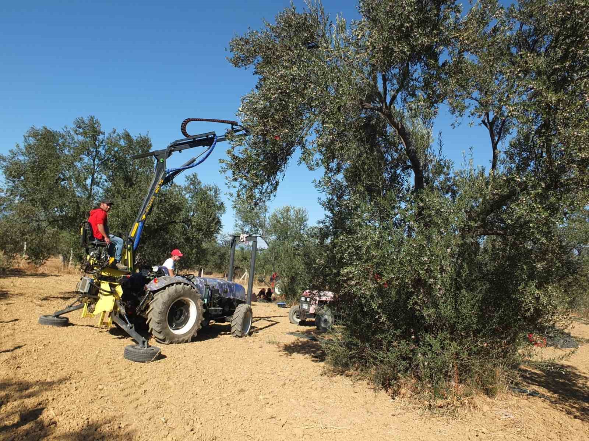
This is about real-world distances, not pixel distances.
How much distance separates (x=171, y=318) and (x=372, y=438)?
450 cm

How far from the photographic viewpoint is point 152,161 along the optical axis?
14.6 m

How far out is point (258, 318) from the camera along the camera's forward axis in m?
11.3

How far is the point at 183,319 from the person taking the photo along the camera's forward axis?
703 centimetres

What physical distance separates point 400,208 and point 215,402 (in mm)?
3582

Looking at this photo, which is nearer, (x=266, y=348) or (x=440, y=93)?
(x=440, y=93)

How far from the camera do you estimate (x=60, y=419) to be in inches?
134

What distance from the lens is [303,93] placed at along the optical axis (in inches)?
220

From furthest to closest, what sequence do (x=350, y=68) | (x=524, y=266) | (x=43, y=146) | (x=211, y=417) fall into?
(x=43, y=146), (x=350, y=68), (x=524, y=266), (x=211, y=417)

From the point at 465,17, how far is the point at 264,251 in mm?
20643

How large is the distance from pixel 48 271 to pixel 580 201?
22.0 metres

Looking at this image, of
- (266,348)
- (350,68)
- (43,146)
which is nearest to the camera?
(350,68)

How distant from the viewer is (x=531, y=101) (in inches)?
184

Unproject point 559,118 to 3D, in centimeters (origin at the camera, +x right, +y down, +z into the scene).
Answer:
(322, -125, 430)

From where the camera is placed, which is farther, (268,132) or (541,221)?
(268,132)

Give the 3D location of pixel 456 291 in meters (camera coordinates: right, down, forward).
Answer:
(2.24, 0.98, 4.88)

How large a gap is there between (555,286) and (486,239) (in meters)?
1.12

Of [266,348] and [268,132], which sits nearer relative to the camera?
[268,132]

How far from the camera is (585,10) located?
450cm

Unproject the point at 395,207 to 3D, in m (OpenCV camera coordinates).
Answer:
(1.51, -0.19, 5.27)

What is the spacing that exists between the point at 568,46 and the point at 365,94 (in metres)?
2.76

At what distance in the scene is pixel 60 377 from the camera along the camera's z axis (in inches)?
171

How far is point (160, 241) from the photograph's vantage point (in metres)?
12.9
